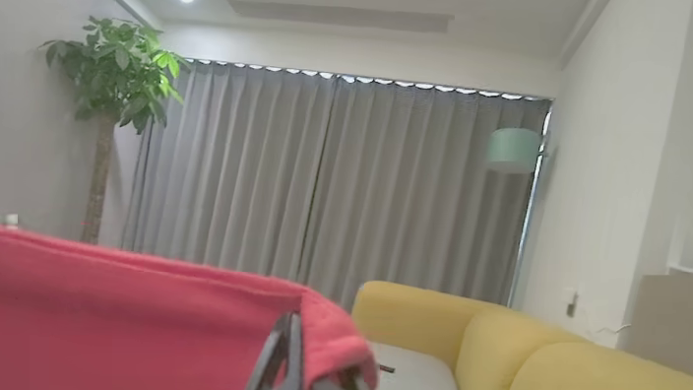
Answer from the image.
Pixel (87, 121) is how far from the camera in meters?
3.38
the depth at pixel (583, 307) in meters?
1.83
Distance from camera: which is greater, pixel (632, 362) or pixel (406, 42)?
pixel (406, 42)
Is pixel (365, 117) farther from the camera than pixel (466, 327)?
yes
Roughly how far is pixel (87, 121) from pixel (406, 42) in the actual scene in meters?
2.34
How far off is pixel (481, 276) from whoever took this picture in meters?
3.44
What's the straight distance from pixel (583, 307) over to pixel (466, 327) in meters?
0.76
